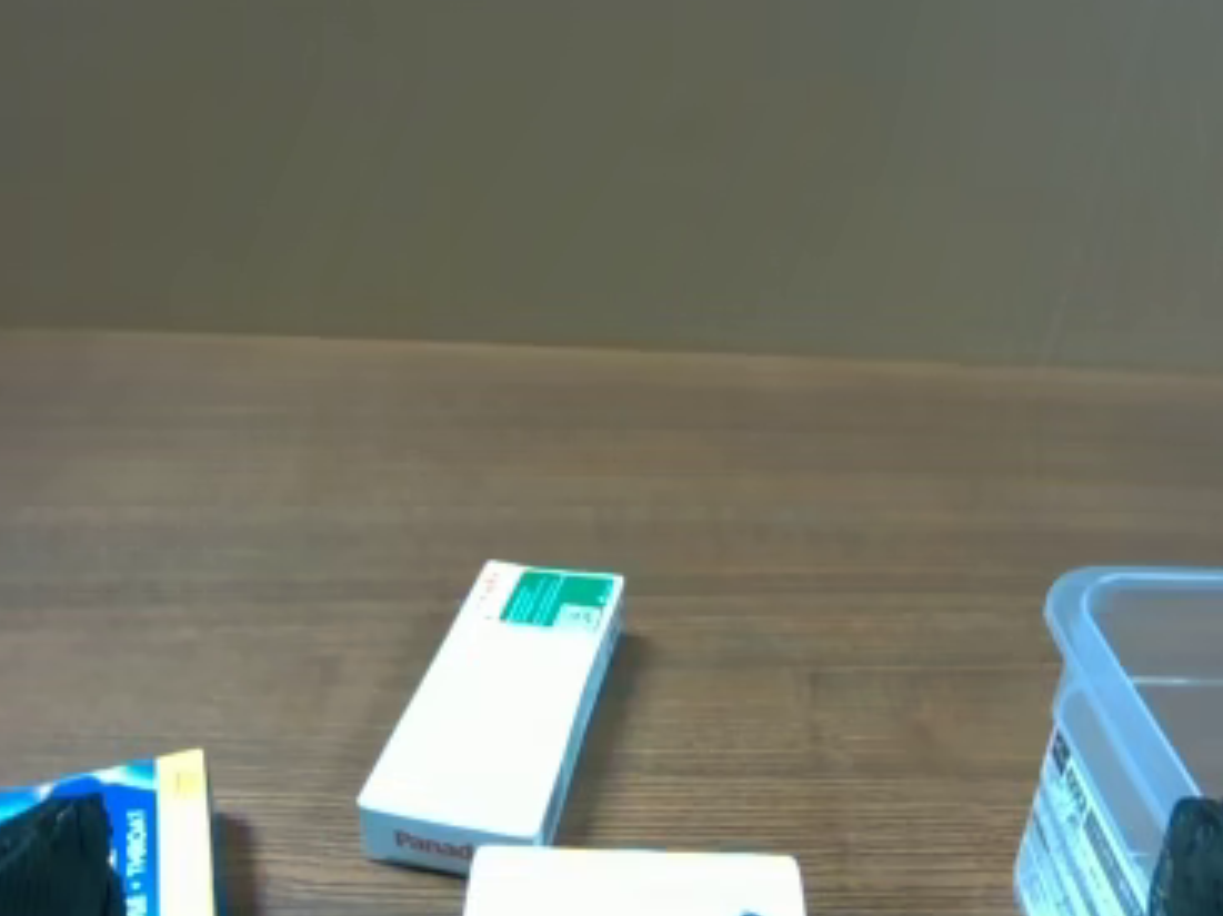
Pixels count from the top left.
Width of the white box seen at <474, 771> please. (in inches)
2.0 inches.
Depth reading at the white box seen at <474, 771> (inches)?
11.8 inches.
